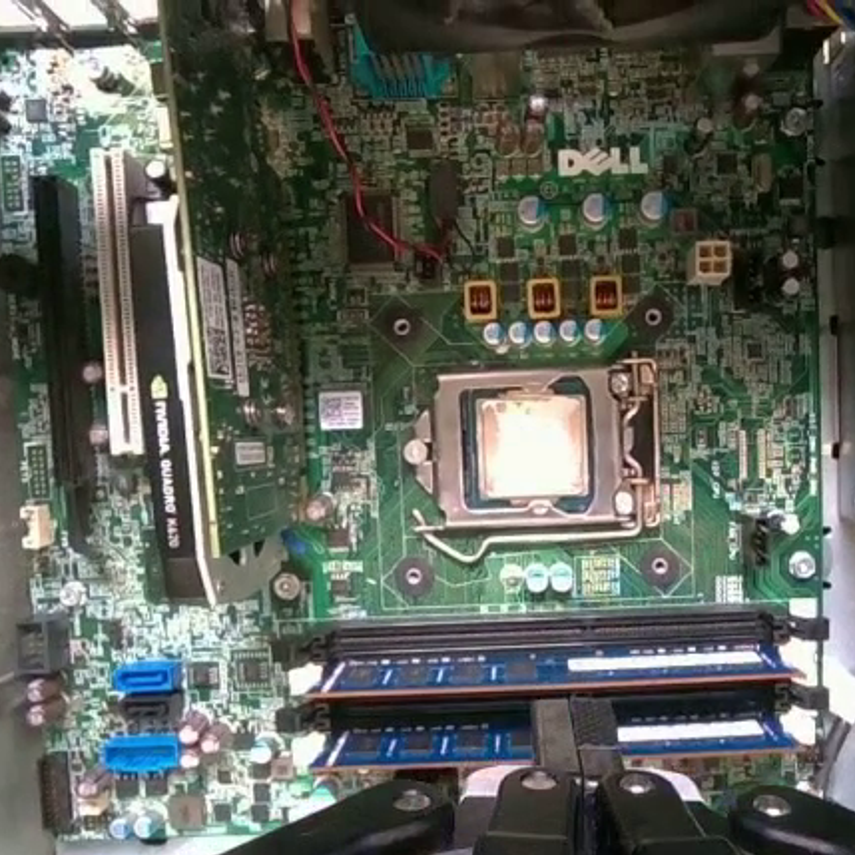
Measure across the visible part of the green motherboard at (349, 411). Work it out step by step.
Physical span ≈ 24.3 cm
Edges: (19, 424), (815, 395)
Span in the image = √((815 − 19)² + (424 − 395)²) = 797 px
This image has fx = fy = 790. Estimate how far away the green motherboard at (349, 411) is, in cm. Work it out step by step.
Distance from the camera = focal length × physical span / span in the image = 790 × 24.3 / 797 = 24.1 cm
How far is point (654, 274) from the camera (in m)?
0.235
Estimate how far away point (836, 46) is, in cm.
22.9
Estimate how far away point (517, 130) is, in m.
0.231
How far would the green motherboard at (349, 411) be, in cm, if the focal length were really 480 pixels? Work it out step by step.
Distance from the camera = focal length × physical span / span in the image = 480 × 24.3 / 797 = 14.6 cm
